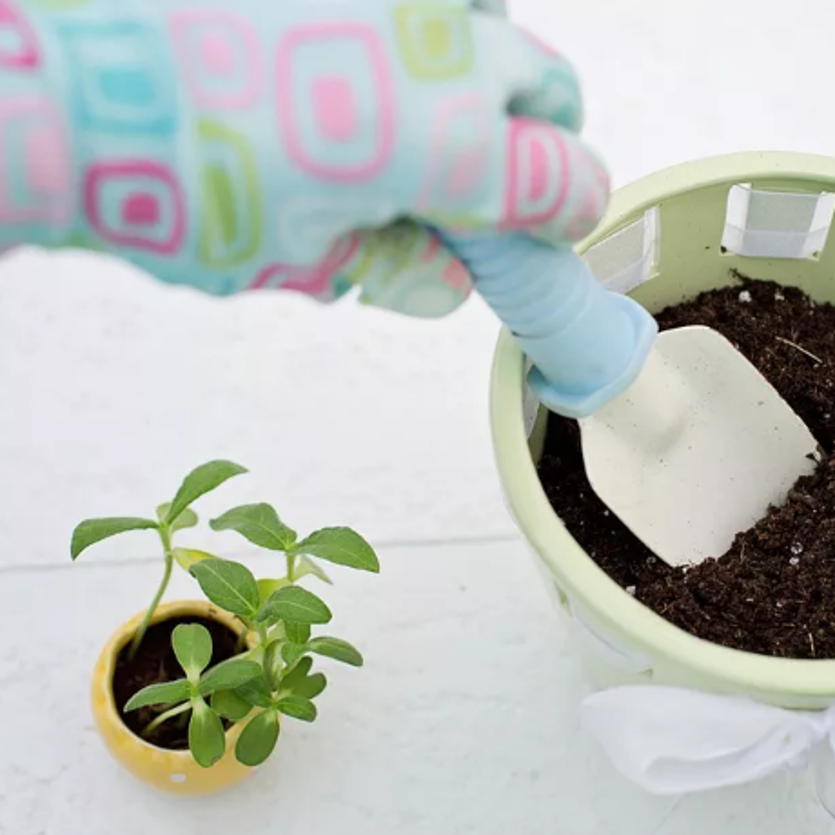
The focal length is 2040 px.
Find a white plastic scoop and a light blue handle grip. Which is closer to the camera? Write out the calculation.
White plastic scoop: at (647, 400), depth: about 70.9 cm
Light blue handle grip: at (559, 320), depth: about 61.4 cm
Compare the depths: 61.4 < 70.9
Closer: light blue handle grip
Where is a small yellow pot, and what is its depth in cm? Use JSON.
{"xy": [142, 750], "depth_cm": 73.4}
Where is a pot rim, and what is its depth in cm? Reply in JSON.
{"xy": [763, 665], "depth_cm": 63.5}
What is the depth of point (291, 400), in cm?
86.8
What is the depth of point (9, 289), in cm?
89.6
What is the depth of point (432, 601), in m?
0.83
